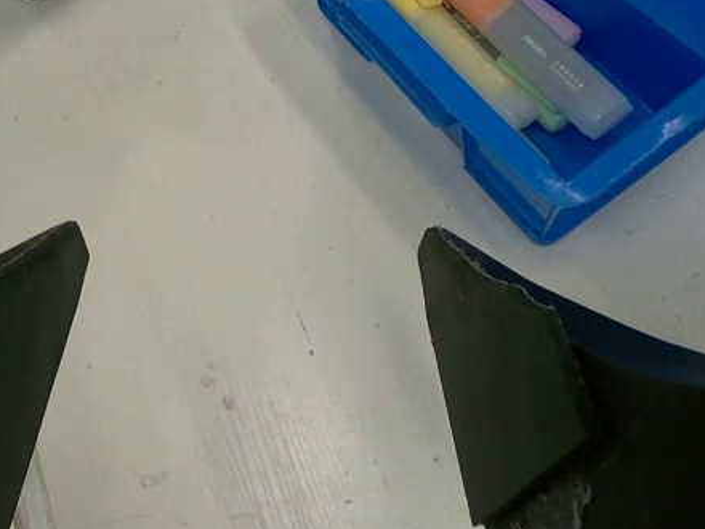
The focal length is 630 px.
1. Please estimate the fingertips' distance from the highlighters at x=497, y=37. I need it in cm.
20.4 centimetres
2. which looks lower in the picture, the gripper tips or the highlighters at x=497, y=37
the gripper tips
